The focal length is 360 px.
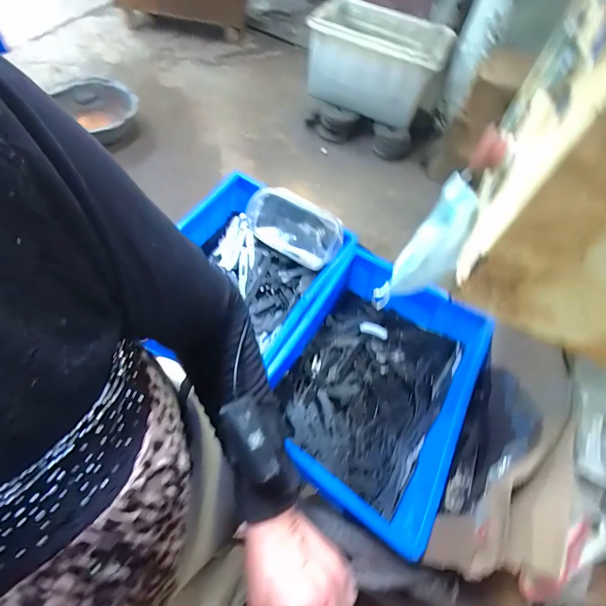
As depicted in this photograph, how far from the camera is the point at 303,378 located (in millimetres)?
661

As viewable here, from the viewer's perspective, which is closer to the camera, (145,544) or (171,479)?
(145,544)

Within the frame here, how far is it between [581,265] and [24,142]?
0.33 metres

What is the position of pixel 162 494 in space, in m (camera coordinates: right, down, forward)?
(-0.084, 0.115, 0.218)

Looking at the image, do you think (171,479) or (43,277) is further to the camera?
(171,479)

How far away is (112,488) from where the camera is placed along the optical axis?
0.20 m

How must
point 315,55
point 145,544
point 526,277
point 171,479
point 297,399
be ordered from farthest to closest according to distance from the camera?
point 315,55, point 297,399, point 526,277, point 171,479, point 145,544

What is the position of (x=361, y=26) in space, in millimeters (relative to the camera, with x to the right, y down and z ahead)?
(275, -1301, 1710)

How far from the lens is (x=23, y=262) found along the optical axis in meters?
0.16

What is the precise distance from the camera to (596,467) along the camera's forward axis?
1.144 ft

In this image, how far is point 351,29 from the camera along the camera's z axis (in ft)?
5.52

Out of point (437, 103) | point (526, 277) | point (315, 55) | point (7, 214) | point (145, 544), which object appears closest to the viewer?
point (7, 214)

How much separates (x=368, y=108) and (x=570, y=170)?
6.519ft

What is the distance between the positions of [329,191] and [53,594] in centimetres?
195.8

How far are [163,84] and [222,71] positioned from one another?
1.425 feet

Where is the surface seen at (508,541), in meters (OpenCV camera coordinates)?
(0.200, 0.232, 0.353)

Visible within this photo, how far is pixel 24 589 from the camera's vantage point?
0.17m

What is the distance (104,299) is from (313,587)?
0.970ft

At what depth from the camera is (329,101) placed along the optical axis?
6.520ft

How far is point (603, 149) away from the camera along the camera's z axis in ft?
0.64

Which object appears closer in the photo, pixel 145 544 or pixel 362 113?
pixel 145 544

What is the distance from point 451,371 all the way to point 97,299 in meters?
0.63

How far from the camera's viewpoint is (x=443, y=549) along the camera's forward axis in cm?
43.5
